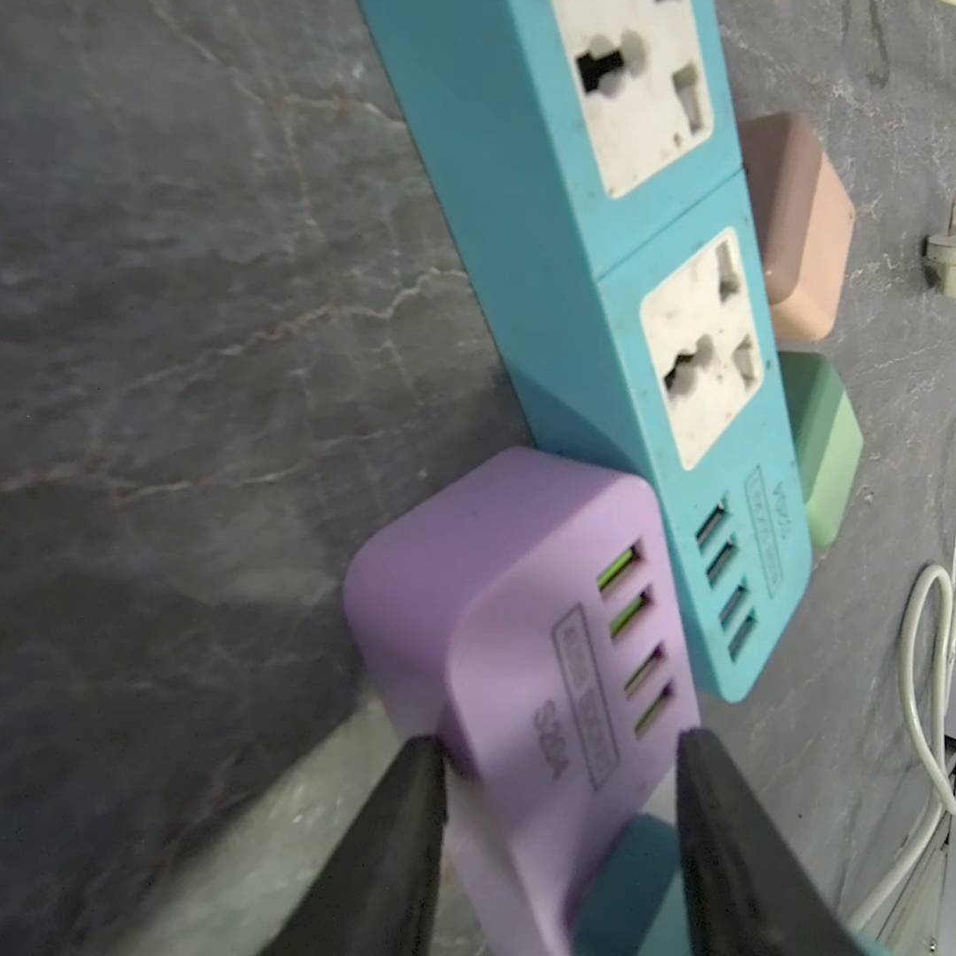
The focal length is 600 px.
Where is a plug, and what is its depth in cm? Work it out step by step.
Location: (803, 207)
Edge pixels: (786, 113), (825, 334)
Size in pixels = sqrt((825 - 786)^2 + (334 - 113)^2) = 224 px
True size: about 5.4 cm
Distance = focal length * true size / size in pixels = 600 * 5.4 / 224 = 14.5 cm
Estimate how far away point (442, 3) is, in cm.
8.4
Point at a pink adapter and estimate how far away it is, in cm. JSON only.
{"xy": [513, 611], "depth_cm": 8.8}
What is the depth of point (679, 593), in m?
0.122
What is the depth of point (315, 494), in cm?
9.6
